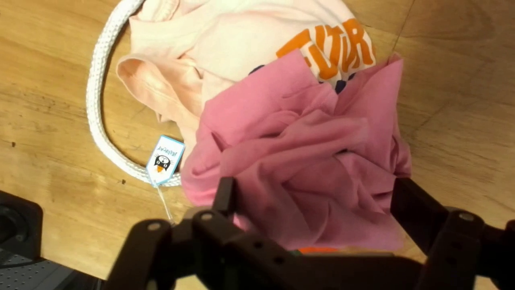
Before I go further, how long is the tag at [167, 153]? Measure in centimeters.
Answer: 5.3 cm
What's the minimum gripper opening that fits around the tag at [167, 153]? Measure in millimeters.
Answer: 32 mm
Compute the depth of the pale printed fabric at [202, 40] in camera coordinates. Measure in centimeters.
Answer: 25.2 cm
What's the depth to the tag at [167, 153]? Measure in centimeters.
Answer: 31.8 cm
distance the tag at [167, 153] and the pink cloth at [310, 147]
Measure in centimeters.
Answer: 20.7 cm
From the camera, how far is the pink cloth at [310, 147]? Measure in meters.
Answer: 0.153 m
